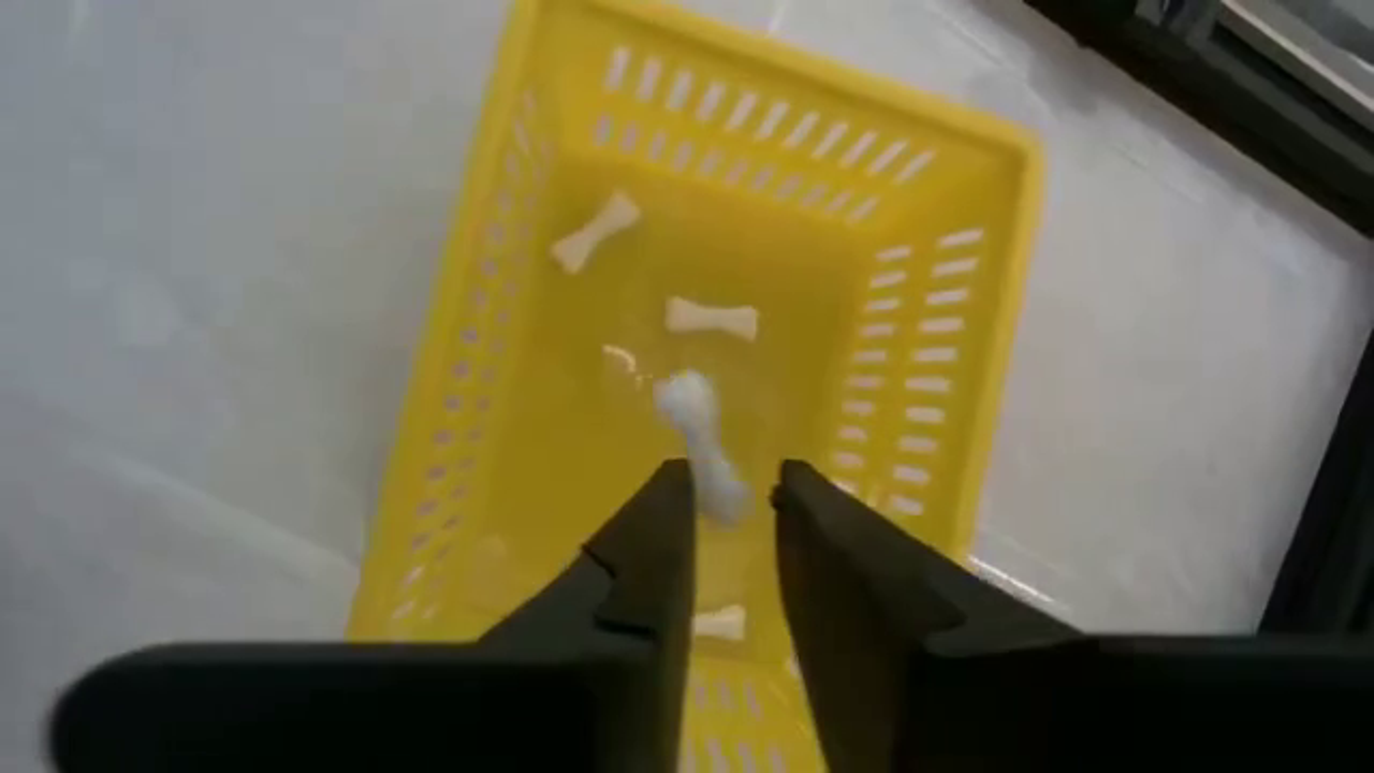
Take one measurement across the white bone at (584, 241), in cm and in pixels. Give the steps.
Real size ≈ 2.4 cm
Opposite edges: (560, 263), (630, 201)
Size in the image = √((630 − 560)² + (263 − 201)²) = 94 px
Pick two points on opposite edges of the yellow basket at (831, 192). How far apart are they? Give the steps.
Real size ≈ 11.3 cm
Opposite edges: (429, 321), (981, 466)
Size in the image = √((981 − 429)² + (466 − 321)²) = 571 px
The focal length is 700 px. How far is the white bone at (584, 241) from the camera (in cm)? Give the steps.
Depth = focal length × real size / size in the image = 700 × 2.4 / 94 = 17.9 cm
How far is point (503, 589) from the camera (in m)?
0.177
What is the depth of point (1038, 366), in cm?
21.1
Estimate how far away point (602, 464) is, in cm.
18.2
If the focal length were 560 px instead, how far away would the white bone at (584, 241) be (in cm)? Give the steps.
Depth = focal length × real size / size in the image = 560 × 2.4 / 94 = 14.3 cm
